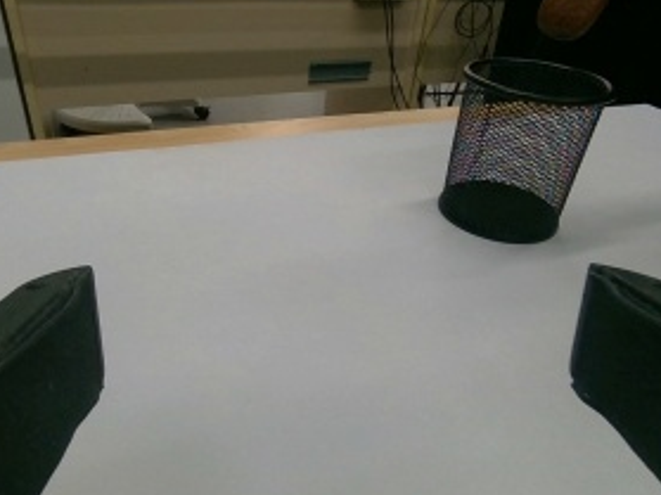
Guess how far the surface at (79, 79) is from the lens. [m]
It's roughly 1.288 m from the lens.
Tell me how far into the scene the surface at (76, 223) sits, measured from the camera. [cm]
31.3 cm or so.
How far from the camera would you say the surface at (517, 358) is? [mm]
About 257 mm.
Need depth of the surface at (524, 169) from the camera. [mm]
Around 326 mm.
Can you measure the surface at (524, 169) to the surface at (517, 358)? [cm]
My estimate is 12.5 cm.
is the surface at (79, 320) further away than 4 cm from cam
Yes
